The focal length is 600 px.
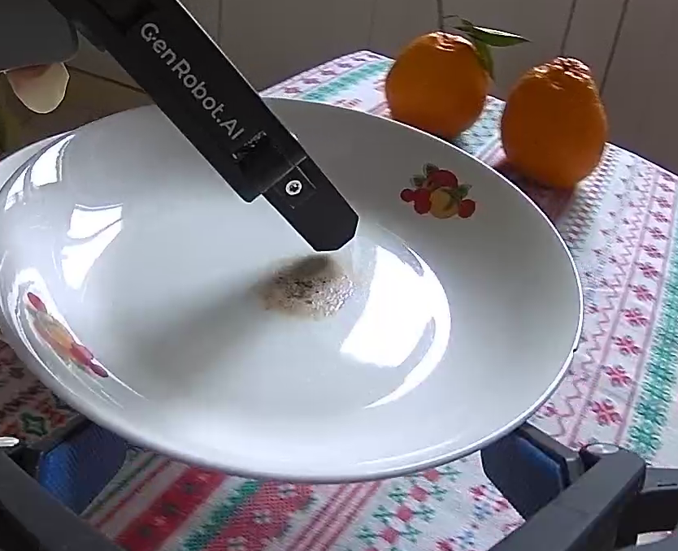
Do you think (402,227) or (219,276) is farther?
(402,227)

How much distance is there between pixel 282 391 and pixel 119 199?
3.23 inches

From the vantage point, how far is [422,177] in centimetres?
21.1

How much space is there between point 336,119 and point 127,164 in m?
0.082

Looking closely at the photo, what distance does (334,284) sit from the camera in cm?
17.3

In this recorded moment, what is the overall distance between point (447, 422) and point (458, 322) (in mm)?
47

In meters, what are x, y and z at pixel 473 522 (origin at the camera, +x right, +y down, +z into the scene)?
(0.052, 0.095, 0.216)

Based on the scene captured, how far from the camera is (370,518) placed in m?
0.213

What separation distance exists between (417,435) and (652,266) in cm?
31.2

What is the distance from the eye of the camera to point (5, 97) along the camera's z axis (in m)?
1.112

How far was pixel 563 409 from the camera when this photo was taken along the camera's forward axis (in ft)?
0.870

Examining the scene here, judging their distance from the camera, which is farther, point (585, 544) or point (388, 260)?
point (388, 260)

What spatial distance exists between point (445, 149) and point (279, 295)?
86 millimetres

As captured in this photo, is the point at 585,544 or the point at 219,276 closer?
the point at 585,544

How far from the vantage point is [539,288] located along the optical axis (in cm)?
16.5

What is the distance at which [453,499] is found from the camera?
22.3 cm

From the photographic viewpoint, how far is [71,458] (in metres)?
0.104

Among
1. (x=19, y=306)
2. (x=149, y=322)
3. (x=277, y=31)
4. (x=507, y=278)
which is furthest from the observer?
(x=277, y=31)

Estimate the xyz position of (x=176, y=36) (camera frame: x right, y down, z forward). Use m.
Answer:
(-0.035, -0.053, 0.123)

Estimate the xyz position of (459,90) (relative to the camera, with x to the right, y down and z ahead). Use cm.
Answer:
(8.9, -13.4, 42.2)

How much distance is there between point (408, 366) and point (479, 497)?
10.2cm

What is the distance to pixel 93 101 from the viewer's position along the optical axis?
1591 mm

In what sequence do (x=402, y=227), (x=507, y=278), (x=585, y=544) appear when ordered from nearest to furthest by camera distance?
(x=585, y=544)
(x=507, y=278)
(x=402, y=227)
